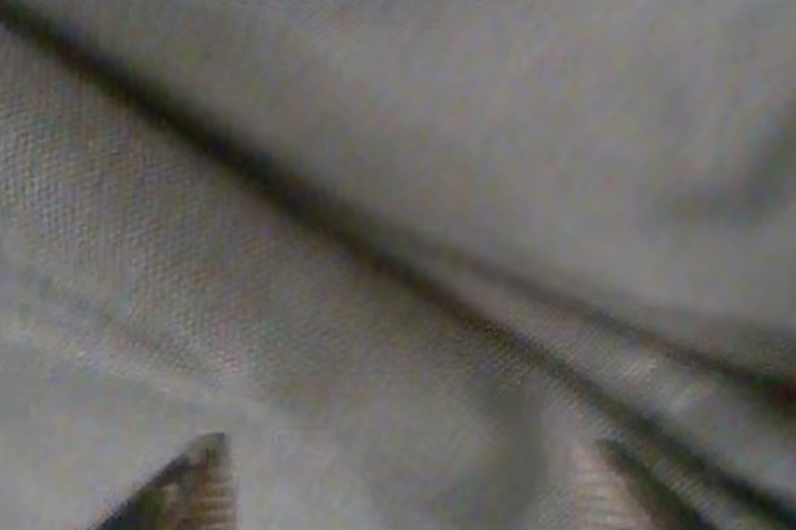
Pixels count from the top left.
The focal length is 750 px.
<question>Point the gripper at the cloth seen at (415, 130): going by the camera picture, up or down?
A. down B. up</question>
<answer>B</answer>
<question>Moving forward 4 inches along where it's aimed, does the hand stay short of the cloth seen at (415, 130)?
A. Yes B. No</question>
<answer>B</answer>
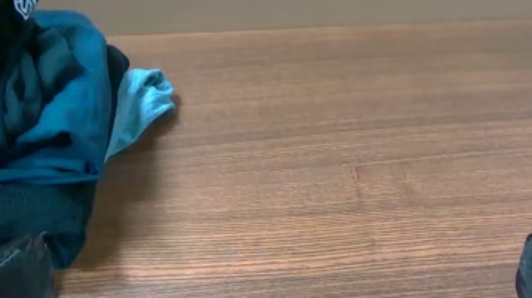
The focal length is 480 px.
<question>Moving forward 20 inches along where it's aimed, does the hand stay short of the white logo seen at (26, 2)?
A. No B. Yes</question>
<answer>A</answer>
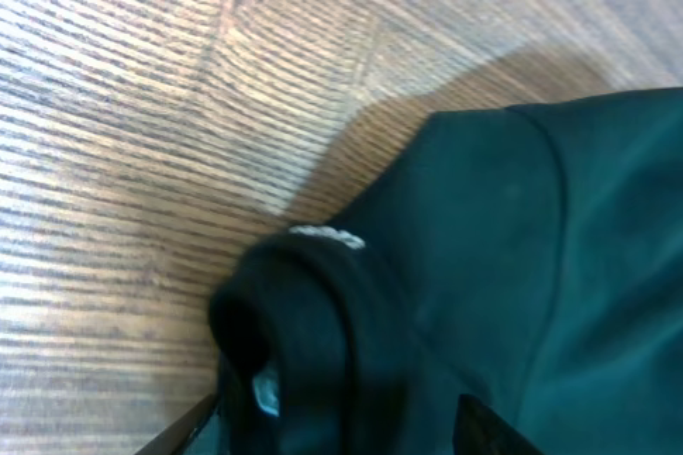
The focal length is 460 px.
<question>Moving forward 0.56 inches along where it's aimed, does the hand stay short of the white logo seen at (321, 231)?
A. No B. Yes</question>
<answer>B</answer>
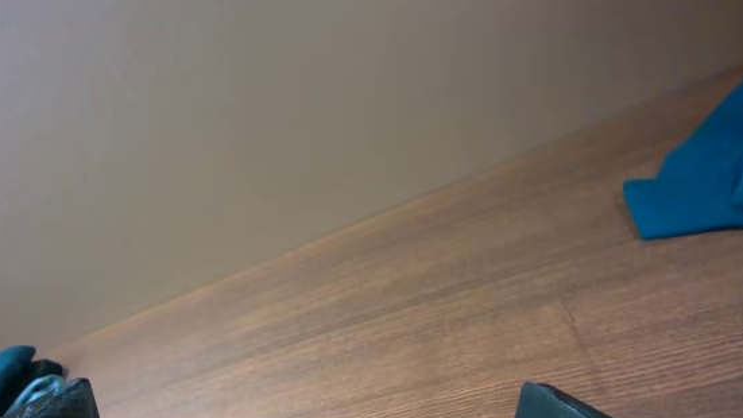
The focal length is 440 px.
<question>Moving forward 15 inches along where it's aimed, does the hand stay short of the cloth seen at (693, 201)?
A. Yes B. No</question>
<answer>B</answer>
